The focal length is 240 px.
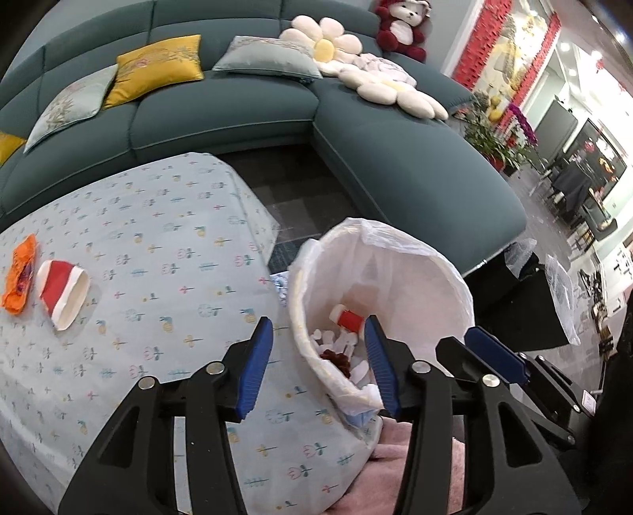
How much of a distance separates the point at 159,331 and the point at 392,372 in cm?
25.1

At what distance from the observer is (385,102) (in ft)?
2.524

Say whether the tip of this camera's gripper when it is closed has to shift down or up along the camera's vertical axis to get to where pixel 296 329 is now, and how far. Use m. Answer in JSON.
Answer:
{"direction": "down", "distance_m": 0.036}

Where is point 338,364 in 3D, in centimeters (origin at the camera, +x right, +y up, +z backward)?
(3.5, -18.1, -38.4)

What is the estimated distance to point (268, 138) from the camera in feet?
2.819

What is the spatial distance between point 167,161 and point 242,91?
0.513 m

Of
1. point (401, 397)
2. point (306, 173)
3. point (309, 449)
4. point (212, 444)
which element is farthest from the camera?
point (306, 173)

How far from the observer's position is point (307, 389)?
0.225 metres

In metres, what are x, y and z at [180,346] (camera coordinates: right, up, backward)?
(-0.146, -0.095, -0.219)

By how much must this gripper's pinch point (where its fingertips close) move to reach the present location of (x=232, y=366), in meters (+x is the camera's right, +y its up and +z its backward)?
(-0.031, -0.006, 0.050)

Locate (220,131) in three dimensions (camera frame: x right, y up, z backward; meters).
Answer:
(-0.331, 0.427, -0.703)

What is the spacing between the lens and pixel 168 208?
12.32 inches

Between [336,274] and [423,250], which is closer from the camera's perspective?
[423,250]

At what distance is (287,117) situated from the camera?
2.569ft

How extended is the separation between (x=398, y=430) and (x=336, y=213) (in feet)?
2.768

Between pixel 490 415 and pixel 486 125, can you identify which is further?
pixel 486 125

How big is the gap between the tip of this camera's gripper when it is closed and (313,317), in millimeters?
315

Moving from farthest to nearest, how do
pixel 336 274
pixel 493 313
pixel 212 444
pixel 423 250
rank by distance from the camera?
pixel 493 313, pixel 336 274, pixel 423 250, pixel 212 444

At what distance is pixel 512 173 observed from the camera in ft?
6.990

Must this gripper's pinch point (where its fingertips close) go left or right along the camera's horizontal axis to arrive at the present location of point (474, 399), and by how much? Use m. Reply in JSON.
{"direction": "right", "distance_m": 0.054}

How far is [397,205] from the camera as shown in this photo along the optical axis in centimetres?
58.5

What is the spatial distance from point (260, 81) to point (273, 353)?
3.070 ft

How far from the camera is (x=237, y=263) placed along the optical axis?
290mm

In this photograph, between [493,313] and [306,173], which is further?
[306,173]

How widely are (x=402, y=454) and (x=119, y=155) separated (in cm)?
99.9

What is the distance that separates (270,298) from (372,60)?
4.932ft

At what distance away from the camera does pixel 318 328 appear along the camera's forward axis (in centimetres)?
46.0
